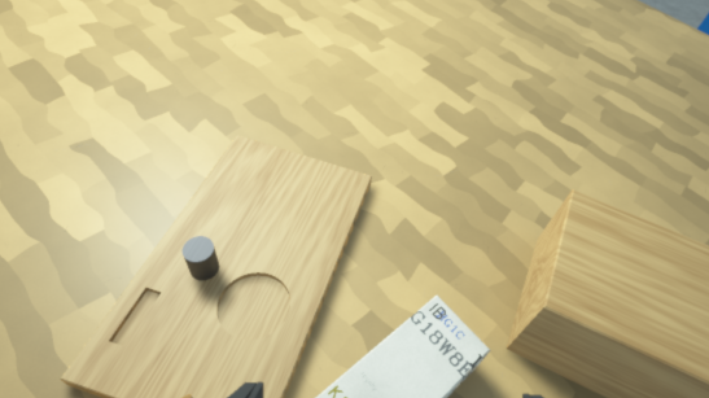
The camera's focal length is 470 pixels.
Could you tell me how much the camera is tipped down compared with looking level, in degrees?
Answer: 53°
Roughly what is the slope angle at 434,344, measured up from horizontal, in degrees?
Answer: 0°
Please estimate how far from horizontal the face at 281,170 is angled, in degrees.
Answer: 0°
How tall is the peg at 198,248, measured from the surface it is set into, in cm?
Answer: 1.9 cm
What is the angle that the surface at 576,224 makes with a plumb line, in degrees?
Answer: 90°
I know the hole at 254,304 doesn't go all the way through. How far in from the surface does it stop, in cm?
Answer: 0.3 cm
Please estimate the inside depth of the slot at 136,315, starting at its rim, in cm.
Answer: 0.3 cm
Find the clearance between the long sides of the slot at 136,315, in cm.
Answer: 0.8 cm
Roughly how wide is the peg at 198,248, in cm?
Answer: 1.4 cm
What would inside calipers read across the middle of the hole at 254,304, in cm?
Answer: 3.5 cm
